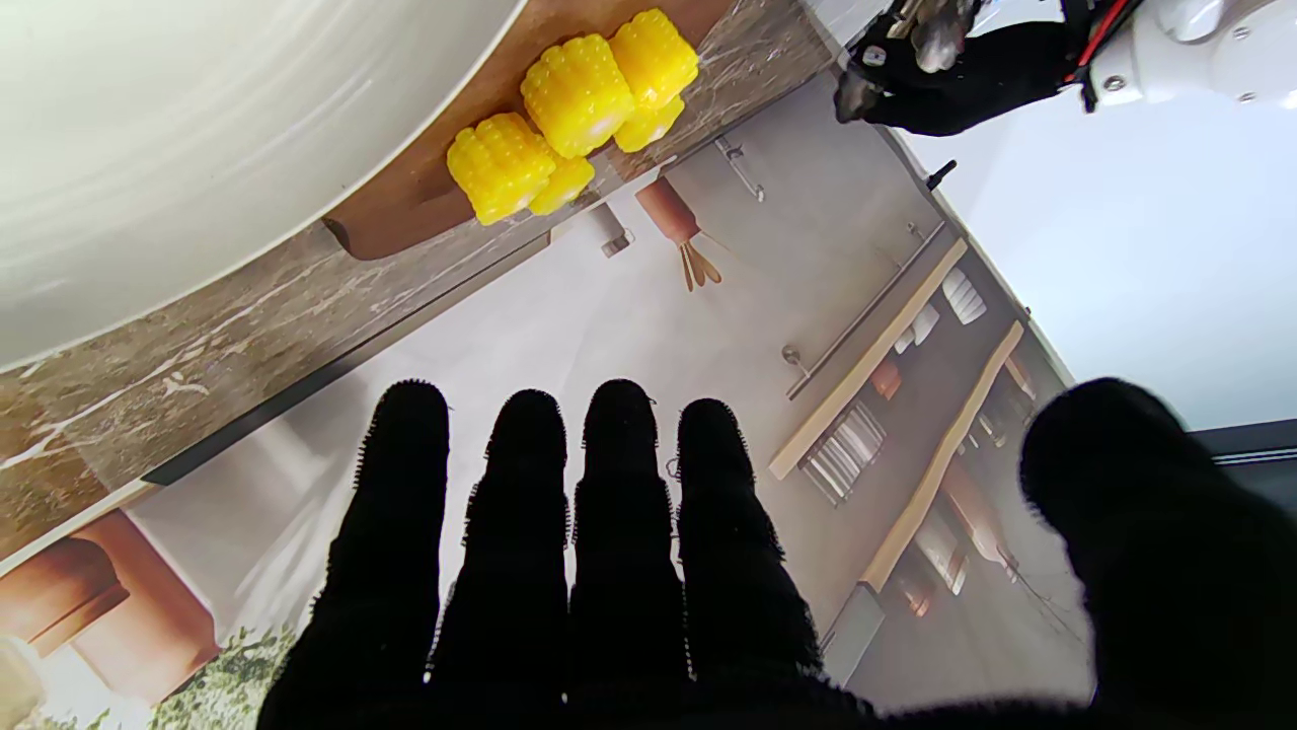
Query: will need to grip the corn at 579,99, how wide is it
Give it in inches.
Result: 1.8 in.
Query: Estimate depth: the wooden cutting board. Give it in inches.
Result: 11.3 in.
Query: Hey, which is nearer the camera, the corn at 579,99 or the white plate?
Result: The white plate.
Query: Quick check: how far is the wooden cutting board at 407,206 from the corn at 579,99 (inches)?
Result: 4.2 in.
